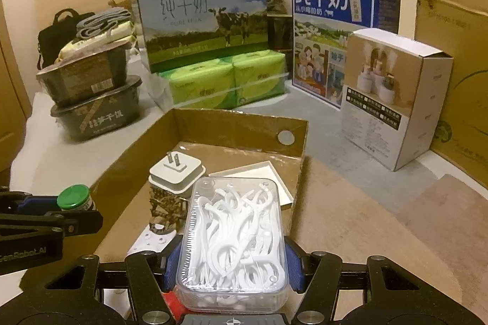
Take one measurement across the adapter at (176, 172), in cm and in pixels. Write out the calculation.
True size ≈ 6.0 cm
Endpoints: (160, 188), (192, 157)
Apparent size = √((192 − 160)² + (188 − 157)²) = 45 px
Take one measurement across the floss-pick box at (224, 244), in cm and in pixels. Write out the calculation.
True size ≈ 4.9 cm
Endpoints: (182, 243), (285, 247)
Apparent size = √((285 − 182)² + (247 − 243)²) = 103 px
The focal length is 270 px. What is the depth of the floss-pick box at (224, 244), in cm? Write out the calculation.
Distance = focal length × true size ÷ apparent size = 270 × 4.9 ÷ 103 = 12.8 cm
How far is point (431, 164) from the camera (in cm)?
35.2
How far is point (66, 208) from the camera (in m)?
0.174
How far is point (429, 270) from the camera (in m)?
0.219
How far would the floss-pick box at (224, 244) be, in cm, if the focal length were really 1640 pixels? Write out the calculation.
Distance = focal length × true size ÷ apparent size = 1640 × 4.9 ÷ 103 = 78.0 cm
